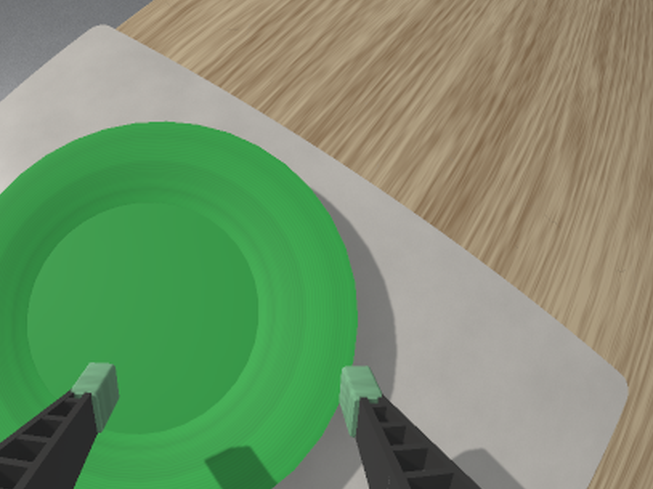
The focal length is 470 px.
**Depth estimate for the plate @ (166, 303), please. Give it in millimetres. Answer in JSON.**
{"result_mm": 209}

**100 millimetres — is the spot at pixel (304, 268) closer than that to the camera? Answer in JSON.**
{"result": false}

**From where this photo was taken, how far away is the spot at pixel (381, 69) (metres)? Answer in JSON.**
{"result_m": 0.291}

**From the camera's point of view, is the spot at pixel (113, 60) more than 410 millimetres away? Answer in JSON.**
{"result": false}

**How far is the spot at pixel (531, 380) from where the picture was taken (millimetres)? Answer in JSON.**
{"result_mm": 220}

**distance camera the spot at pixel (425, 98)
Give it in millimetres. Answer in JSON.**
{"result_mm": 286}

